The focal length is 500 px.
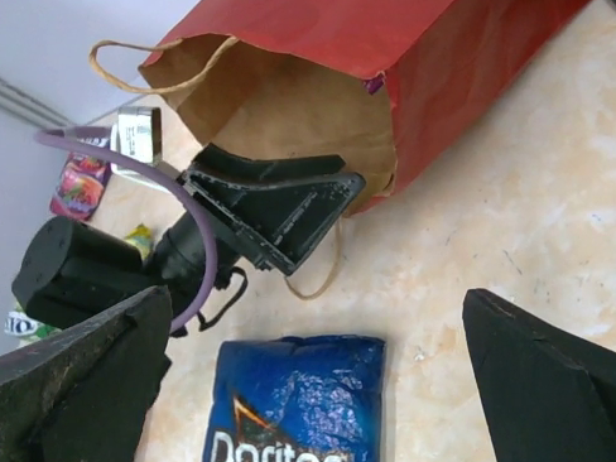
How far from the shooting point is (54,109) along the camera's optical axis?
3.054 feet

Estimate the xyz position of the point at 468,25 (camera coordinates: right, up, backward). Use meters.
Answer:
(0.099, 0.126, -0.298)

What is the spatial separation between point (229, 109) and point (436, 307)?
0.32m

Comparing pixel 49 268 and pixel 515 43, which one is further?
pixel 515 43

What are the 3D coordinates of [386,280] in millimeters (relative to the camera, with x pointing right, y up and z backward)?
(68, -43, -425)

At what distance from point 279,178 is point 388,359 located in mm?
175

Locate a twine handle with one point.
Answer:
(142, 65)

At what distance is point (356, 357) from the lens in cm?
38.5

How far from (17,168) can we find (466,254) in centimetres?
80.6

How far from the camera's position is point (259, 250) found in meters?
0.34

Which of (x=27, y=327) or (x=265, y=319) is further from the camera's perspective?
(x=27, y=327)

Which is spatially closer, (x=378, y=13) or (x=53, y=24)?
(x=378, y=13)

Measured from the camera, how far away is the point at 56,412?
87mm

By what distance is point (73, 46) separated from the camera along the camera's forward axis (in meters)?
0.78

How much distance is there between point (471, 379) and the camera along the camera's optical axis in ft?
1.17

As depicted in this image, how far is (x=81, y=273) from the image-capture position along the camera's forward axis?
326 millimetres

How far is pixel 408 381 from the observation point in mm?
382

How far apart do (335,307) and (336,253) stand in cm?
5.2
